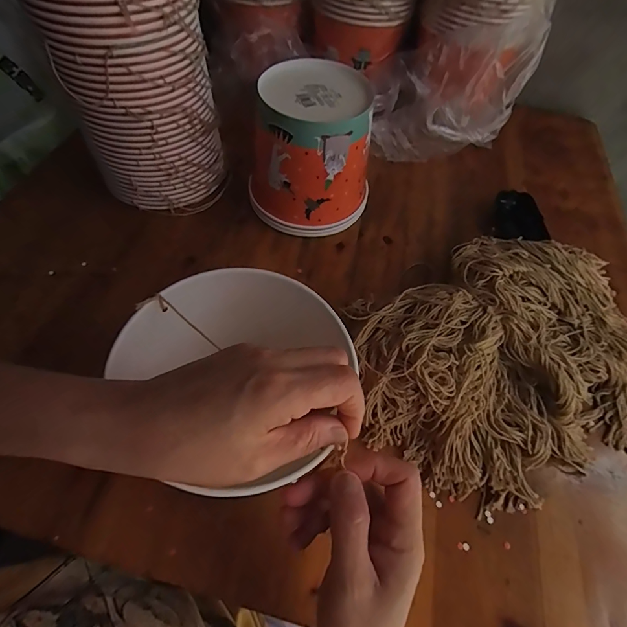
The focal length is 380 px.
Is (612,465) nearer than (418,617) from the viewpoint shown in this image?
No

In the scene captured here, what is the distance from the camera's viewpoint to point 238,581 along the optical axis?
303 mm

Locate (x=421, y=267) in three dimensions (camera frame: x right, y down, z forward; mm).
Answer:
(137, -58, 481)

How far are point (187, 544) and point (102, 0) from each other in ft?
1.518

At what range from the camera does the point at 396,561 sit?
0.206 m

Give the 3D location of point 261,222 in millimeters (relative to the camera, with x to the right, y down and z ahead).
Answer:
(-69, -120, 500)

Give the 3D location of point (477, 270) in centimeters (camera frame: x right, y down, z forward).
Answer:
(17.0, -4.5, 39.3)

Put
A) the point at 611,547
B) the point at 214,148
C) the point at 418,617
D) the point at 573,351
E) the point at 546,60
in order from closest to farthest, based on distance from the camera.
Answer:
1. the point at 418,617
2. the point at 611,547
3. the point at 573,351
4. the point at 214,148
5. the point at 546,60

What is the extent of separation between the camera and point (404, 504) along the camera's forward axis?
0.215 metres

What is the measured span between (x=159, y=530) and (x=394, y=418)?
8.86 inches

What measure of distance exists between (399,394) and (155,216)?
15.31 inches

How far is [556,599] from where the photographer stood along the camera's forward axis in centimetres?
31.0

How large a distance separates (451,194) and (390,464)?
0.455m

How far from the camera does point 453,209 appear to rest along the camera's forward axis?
0.545 metres

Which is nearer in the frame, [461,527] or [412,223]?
[461,527]

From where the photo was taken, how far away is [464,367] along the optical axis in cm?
34.5

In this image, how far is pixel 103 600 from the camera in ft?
0.912

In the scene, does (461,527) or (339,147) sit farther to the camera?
(339,147)

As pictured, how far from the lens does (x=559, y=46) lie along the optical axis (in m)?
0.607

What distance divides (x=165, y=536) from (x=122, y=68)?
1.398 ft

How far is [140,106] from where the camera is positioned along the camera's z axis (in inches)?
15.47

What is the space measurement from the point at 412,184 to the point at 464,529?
17.70 inches

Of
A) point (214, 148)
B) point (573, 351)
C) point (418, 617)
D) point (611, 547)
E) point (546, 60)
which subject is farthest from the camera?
point (546, 60)
